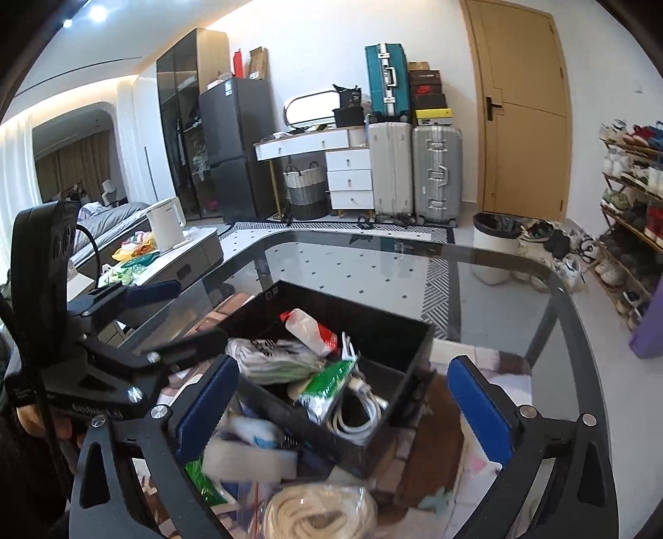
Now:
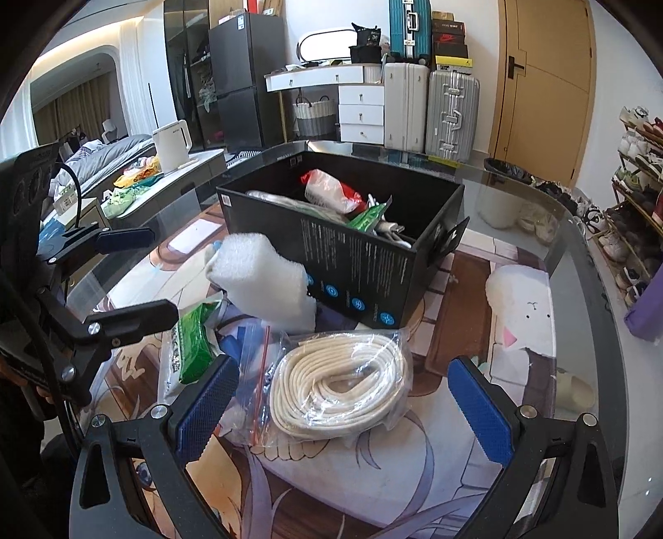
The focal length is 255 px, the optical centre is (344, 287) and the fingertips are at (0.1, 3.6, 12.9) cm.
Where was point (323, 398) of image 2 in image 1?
[305, 532]
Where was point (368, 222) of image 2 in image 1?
[337, 385]
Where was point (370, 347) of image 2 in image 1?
[340, 497]
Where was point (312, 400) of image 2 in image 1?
[296, 534]
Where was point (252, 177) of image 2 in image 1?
[232, 320]
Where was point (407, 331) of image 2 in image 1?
[374, 478]
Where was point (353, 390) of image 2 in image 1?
[328, 528]
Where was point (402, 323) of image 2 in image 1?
[369, 473]
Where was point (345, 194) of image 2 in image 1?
[322, 336]
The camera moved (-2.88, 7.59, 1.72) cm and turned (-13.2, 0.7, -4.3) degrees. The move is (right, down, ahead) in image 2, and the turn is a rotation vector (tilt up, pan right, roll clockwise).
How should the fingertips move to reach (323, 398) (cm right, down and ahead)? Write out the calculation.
Same point in image 1: (305, 532)
Lens distortion: too large to triangulate
Depth ≈ 12.8 cm
Right of the camera ≈ -1.1 cm
Down from the camera ≈ 6.0 cm
Offset = (right, down, depth) − fingertips = (-1.1, 6.0, 12.8) − (0.1, 3.6, 12.9) = (-1.2, 2.4, -0.1) cm
Would closing now pinch that exact spot? no
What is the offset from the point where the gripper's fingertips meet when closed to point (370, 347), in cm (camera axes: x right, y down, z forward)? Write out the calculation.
Same point in image 1: (340, 497)
Lens distortion: too large to triangulate
Depth ≈ 14.0 cm
Right of the camera = (x − centre x) × depth / focal length = (370 − 344) × 14.0 / 255 = 1.4 cm
Down from the camera = (y − centre y) × depth / focal length = (347 − 287) × 14.0 / 255 = 3.3 cm
Offset = (right, down, depth) − fingertips = (1.4, 3.3, 14.0) − (0.1, 3.6, 12.9) = (1.3, -0.3, 1.1) cm
Would closing now pinch that exact spot? maybe
